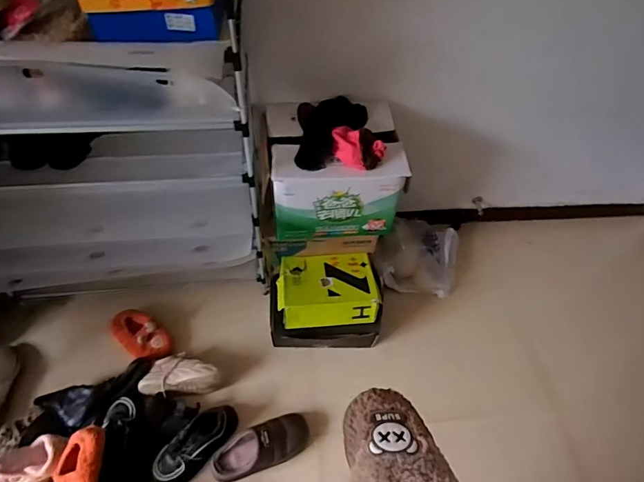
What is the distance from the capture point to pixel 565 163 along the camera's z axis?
1976mm

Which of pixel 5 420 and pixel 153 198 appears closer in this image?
pixel 153 198

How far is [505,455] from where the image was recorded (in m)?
1.539

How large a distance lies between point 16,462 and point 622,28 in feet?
7.633

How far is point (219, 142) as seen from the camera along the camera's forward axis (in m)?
1.163

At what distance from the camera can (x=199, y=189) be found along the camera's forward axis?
1136 mm

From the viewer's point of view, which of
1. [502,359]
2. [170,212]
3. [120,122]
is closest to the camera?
[120,122]

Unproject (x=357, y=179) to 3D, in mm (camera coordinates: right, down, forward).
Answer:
(97, -165, 1156)

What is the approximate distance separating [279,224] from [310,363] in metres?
0.531

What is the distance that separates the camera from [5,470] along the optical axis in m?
1.187

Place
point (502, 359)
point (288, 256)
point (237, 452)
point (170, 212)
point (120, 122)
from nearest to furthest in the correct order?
point (120, 122) < point (170, 212) < point (237, 452) < point (288, 256) < point (502, 359)

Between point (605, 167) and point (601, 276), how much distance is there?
488 mm

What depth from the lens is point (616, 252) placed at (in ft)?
6.211

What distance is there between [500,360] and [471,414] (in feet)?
0.779

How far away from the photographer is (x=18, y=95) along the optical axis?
939mm

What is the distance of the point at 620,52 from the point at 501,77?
1.486 ft

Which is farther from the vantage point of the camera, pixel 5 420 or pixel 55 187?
pixel 5 420

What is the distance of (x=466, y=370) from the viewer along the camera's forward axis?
1.720 m

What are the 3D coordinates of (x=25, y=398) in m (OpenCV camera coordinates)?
(-0.920, 0.488, 1.391)

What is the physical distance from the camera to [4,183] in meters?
1.090

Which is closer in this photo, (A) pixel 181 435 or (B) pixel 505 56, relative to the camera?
(A) pixel 181 435

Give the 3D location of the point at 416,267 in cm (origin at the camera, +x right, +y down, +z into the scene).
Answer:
(36.3, 10.3, 165.0)

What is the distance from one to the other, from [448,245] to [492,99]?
756mm
